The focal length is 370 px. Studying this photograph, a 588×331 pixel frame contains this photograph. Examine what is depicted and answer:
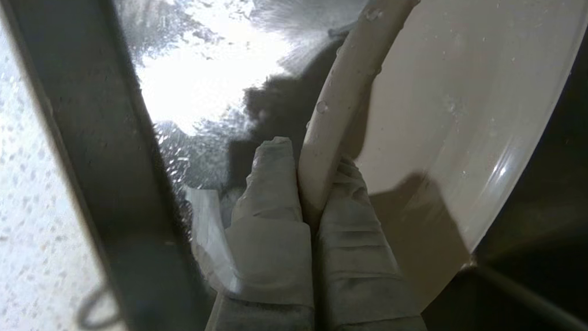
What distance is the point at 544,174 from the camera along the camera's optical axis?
16.21 inches

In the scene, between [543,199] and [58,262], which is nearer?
[58,262]

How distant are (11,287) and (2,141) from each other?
83mm

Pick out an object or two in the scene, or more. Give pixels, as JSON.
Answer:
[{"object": "plate", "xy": [462, 84]}]

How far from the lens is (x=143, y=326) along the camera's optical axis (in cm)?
23.5

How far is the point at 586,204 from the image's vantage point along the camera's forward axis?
0.381 m

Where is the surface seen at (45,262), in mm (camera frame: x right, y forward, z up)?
(-143, 201, -56)

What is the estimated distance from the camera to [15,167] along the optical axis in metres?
0.188

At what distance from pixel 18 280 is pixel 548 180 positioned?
0.478m

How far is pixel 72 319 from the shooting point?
0.696ft

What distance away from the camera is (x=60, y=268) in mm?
205

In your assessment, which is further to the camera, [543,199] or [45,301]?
[543,199]

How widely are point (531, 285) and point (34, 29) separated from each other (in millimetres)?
542

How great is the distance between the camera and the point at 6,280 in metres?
0.196

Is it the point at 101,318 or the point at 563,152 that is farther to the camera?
the point at 563,152

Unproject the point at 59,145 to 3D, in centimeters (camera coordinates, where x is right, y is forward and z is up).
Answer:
(-13.2, 20.0, 1.1)

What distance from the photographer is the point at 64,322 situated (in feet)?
0.692

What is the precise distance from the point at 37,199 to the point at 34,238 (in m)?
0.023
